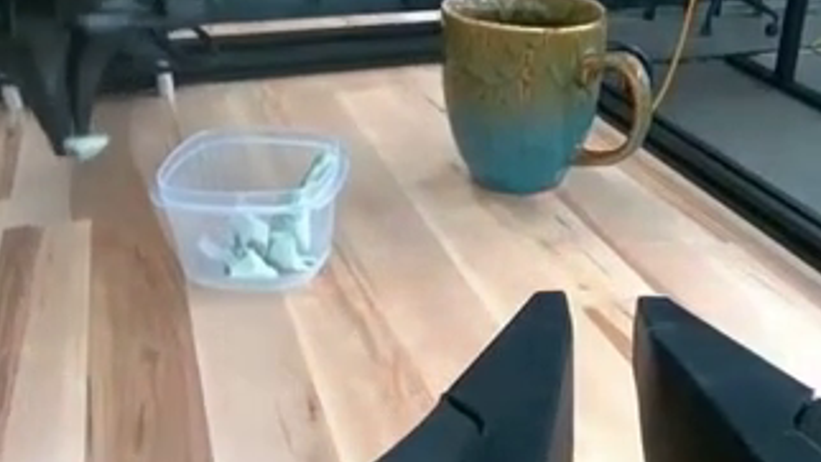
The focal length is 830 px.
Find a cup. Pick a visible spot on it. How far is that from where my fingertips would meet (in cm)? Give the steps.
Where the fingertips would meet: at (614, 324), depth ≈ 10.9 cm
Cup: at (529, 57), depth ≈ 47.0 cm
Forward = object depth - fingertip depth = 47.0 - 10.9 = 36.1 cm
Right of the fingertips ≈ -1.3 cm
Down from the fingertips ≈ -8.9 cm
Distance = sqrt(forward^2 + right^2 + down^2) = sqrt(36.1^2 + (-1.3)^2 + (-8.9)^2) = 37.2 cm
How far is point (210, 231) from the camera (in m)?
0.40
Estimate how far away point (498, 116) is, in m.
0.49
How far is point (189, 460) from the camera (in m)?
0.32
